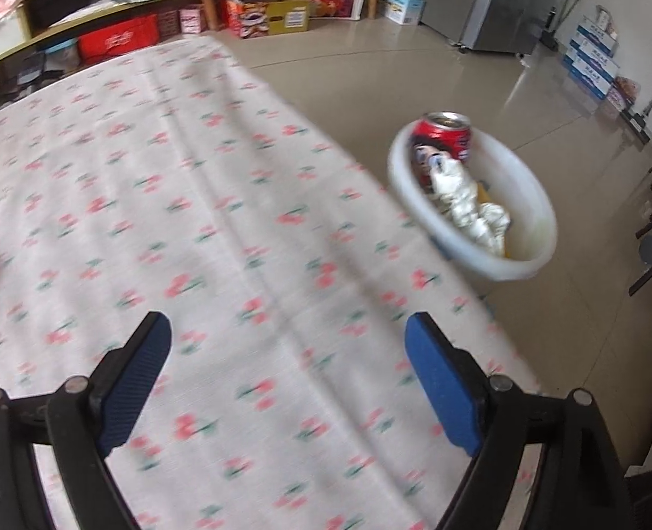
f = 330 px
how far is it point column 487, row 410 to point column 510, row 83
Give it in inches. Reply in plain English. Between point column 487, row 410 and point column 510, row 83, the distance is 62.5 in.
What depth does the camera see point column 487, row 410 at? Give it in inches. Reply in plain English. From where the picture was taken, point column 487, row 410 is about 2.8 in away.
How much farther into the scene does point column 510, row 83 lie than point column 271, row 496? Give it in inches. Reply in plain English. The range offset of point column 510, row 83 beyond point column 271, row 496 is 40.5 in.
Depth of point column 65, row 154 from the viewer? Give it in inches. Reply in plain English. The depth of point column 65, row 154 is 7.3 in.
